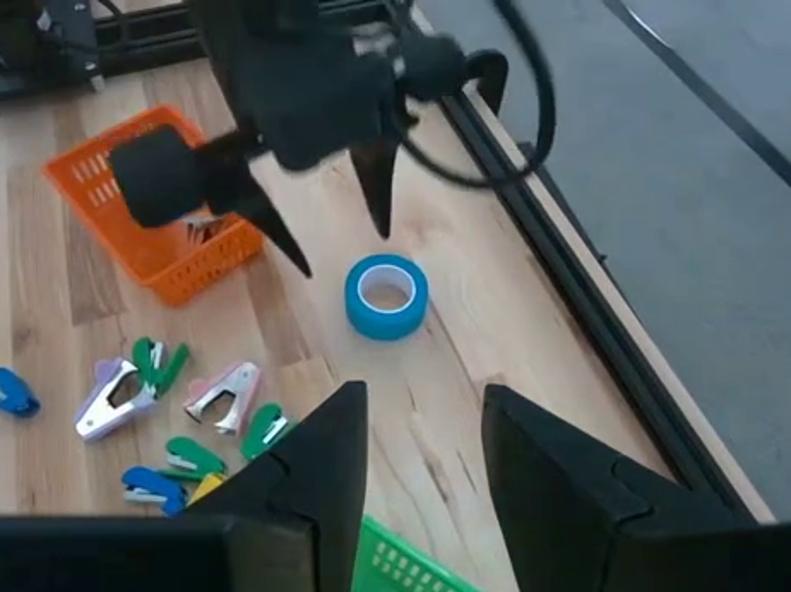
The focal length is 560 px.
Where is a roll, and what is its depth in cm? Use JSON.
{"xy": [387, 295], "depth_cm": 42.3}
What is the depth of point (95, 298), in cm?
42.5
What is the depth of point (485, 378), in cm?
39.5
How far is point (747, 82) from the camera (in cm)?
194.5
